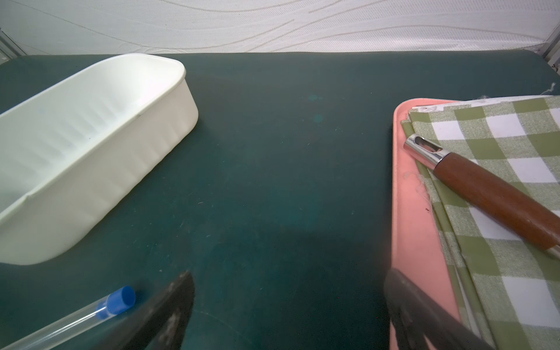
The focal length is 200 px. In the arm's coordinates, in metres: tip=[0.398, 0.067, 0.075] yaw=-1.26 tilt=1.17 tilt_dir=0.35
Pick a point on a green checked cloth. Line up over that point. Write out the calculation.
Green checked cloth: at (504, 275)
Where the gripper would land: (295, 305)
Offset right in the image ≈ 0.143 m
Offset up in the image ≈ 0.013 m
Image right, in the arm's axes = (cos(yaw), sin(yaw)) = (cos(-1.26), sin(-1.26)) = (0.306, -0.952)
Image up, in the arm's axes = (-sin(yaw), cos(yaw)) = (0.952, 0.306)
Move = offset right × image right + offset up × image up = 0.143 × (0.306, -0.952) + 0.013 × (0.952, 0.306) = (0.056, -0.132) m
Goal = tip + move = (0.398, 0.067) + (0.056, -0.132) = (0.454, -0.065) m
Distance to move = √(0.056² + (-0.132)²) = 0.143 m
Lined up already (within 0.02 m)? 0.143 ≥ 0.02, so no
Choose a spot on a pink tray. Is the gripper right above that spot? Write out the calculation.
Pink tray: at (417, 254)
Where the gripper would land: (295, 305)
Offset right in the image ≈ 0.092 m
Offset up in the image ≈ 0.028 m
Image right, in the arm's axes = (cos(yaw), sin(yaw)) = (cos(-1.26), sin(-1.26)) = (0.306, -0.952)
Image up, in the arm's axes = (-sin(yaw), cos(yaw)) = (0.952, 0.306)
Move = offset right × image right + offset up × image up = 0.092 × (0.306, -0.952) + 0.028 × (0.952, 0.306) = (0.055, -0.079) m
Goal = tip + move = (0.398, 0.067) + (0.055, -0.079) = (0.453, -0.012) m
Distance to move = √(0.055² + (-0.079)²) = 0.096 m
Lined up (within 0.02 m)? 0.096 ≥ 0.02, so no
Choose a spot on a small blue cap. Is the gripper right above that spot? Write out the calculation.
Small blue cap: at (119, 302)
Where the gripper would land: (295, 305)
Offset right in the image ≈ -0.130 m
Offset up in the image ≈ 0.001 m
Image right, in the arm's axes = (cos(yaw), sin(yaw)) = (cos(-1.26), sin(-1.26)) = (0.306, -0.952)
Image up, in the arm's axes = (-sin(yaw), cos(yaw)) = (0.952, 0.306)
Move = offset right × image right + offset up × image up = -0.130 × (0.306, -0.952) + 0.001 × (0.952, 0.306) = (-0.039, 0.124) m
Goal = tip + move = (0.398, 0.067) + (-0.039, 0.124) = (0.359, 0.191) m
Distance to move = √((-0.039)² + 0.124²) = 0.130 m
Lined up (within 0.02 m)? 0.130 ≥ 0.02, so no
